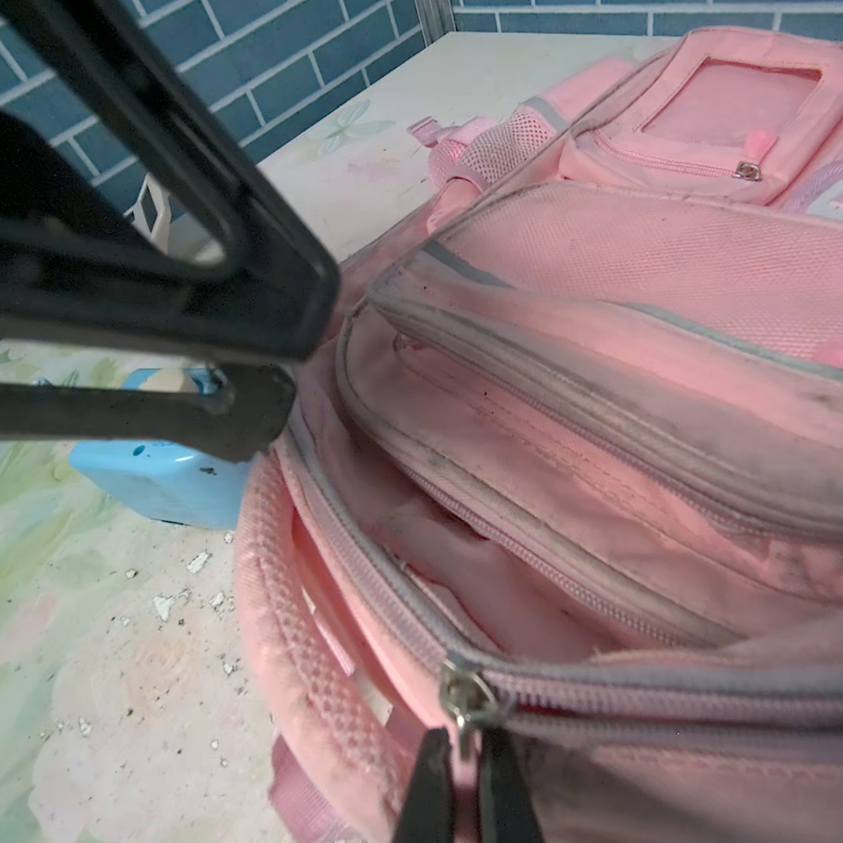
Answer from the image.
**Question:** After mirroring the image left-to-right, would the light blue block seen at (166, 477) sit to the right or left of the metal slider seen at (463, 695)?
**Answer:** Right.

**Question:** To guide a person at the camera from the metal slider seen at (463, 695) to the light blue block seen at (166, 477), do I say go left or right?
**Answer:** Left.

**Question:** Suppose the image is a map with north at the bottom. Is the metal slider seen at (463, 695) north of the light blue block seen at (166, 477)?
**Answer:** Yes.

